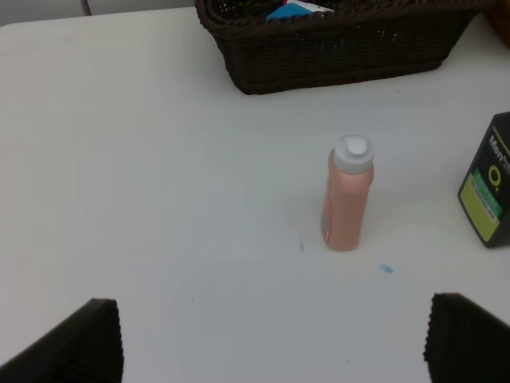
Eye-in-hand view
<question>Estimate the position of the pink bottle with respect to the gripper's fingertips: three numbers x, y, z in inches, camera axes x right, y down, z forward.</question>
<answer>(2.4, -2.2, 8.5)</answer>
